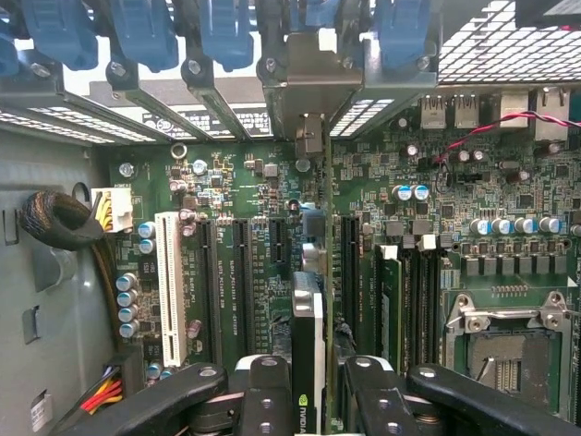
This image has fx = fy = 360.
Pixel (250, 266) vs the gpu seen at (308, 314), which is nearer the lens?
the gpu seen at (308, 314)
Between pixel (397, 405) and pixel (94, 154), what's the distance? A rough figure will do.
approximately 8 inches
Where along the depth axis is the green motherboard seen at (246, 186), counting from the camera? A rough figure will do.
approximately 8 inches
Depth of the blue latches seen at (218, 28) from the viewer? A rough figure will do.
approximately 3 inches
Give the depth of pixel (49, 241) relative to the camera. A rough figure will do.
approximately 6 inches
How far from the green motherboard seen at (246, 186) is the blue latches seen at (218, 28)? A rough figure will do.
approximately 5 inches
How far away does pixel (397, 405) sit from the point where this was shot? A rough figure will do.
approximately 3 inches
